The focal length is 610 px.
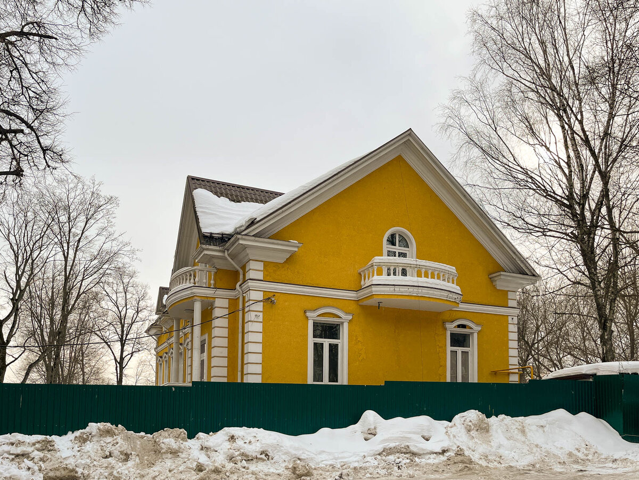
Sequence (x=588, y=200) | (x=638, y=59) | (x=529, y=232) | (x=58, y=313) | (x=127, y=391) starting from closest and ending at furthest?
(x=638, y=59) → (x=127, y=391) → (x=529, y=232) → (x=588, y=200) → (x=58, y=313)

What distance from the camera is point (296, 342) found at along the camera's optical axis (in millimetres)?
17234

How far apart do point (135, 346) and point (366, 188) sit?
2901 cm

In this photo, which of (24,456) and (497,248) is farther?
(497,248)

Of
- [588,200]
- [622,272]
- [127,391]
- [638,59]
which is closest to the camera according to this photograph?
[638,59]

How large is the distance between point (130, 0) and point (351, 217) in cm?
1048

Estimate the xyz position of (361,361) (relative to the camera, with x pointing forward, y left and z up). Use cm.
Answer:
(1797, -124, -355)

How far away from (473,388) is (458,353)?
404 centimetres

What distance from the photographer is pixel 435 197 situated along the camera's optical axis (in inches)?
815

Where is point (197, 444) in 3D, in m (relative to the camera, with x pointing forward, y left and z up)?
(12.05, 2.40, -4.01)

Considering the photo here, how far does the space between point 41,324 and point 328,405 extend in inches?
928

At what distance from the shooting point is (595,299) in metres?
16.2

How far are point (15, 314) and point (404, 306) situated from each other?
63.2ft

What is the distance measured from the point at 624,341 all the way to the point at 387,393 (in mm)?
20335

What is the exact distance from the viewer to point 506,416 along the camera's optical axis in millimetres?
15148

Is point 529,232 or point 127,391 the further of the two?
point 529,232

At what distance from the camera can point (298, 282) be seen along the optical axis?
17.6m

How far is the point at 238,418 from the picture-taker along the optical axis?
13422 millimetres

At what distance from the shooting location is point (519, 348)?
120 feet

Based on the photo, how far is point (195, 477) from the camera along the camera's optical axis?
10.8 meters

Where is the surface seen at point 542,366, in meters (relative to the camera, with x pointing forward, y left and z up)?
(34.94, -12.69, -7.17)

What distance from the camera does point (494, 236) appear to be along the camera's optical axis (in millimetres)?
20969
